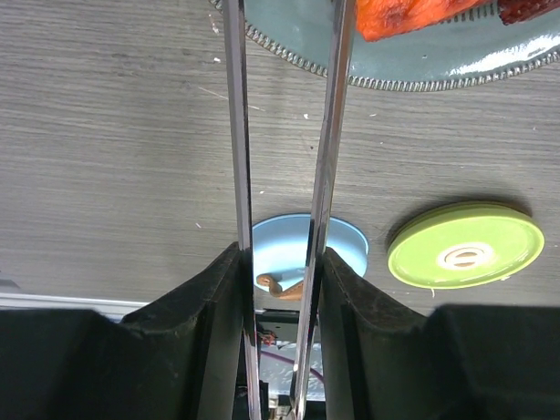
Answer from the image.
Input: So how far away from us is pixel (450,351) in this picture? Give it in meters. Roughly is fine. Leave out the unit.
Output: 0.04
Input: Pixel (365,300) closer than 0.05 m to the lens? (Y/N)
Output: N
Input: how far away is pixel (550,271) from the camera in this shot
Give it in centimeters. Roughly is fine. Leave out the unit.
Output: 33
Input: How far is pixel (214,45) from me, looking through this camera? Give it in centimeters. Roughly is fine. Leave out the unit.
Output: 17
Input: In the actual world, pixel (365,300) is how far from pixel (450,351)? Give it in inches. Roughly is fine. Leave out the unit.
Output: 2
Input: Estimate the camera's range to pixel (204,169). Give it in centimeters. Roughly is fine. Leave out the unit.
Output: 24
